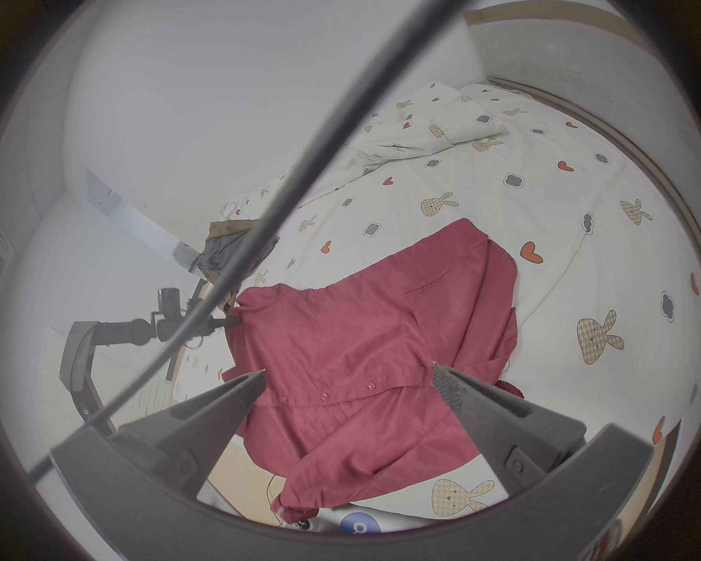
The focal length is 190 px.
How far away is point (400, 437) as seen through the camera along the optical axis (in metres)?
0.200

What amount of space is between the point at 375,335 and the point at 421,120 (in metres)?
0.688

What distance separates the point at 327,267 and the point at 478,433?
0.442 m

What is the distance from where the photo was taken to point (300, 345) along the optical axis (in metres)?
0.372

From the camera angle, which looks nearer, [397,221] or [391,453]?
[391,453]

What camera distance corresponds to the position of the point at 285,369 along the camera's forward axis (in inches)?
14.29

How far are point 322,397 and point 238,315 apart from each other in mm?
321

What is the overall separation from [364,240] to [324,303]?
175 mm

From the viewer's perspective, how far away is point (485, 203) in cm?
30.8

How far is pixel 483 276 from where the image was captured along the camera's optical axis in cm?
24.6

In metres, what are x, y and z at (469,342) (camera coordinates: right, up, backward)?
(0.155, -0.081, -0.214)

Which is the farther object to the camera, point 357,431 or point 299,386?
point 299,386

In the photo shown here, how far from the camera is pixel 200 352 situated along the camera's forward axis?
2.303 ft

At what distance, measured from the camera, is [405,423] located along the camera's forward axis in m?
0.206

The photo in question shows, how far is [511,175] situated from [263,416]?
2.450ft

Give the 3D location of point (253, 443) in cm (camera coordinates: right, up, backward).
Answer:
(-21.1, -36.0, -30.7)

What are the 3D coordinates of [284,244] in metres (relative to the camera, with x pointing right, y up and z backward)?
(-0.242, 0.132, -0.680)

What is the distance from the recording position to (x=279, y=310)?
1.414ft

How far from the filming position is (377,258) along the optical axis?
394 millimetres

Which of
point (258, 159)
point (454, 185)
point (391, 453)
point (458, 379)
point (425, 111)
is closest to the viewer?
point (458, 379)

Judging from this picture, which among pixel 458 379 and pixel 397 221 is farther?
pixel 397 221

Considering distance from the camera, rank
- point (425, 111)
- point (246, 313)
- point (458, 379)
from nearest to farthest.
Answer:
point (458, 379), point (246, 313), point (425, 111)

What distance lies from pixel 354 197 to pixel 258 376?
59.1 centimetres
